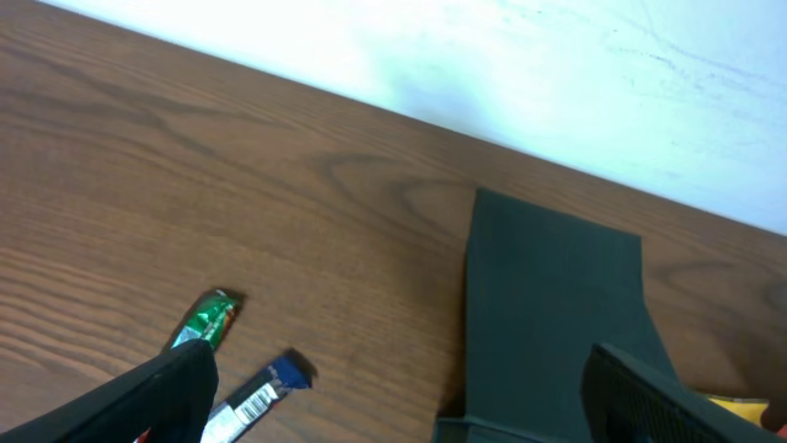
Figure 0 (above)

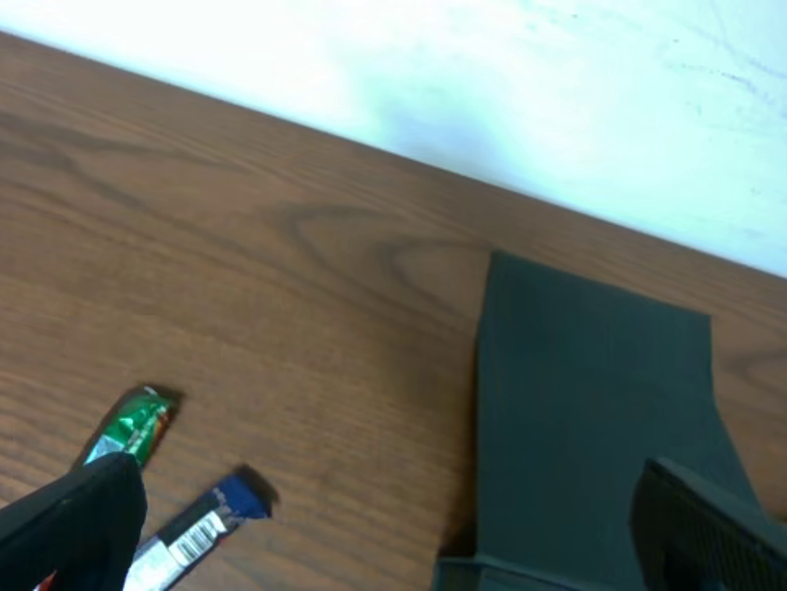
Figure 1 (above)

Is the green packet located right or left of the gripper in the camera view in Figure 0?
left
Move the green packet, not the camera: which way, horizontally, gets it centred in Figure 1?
right
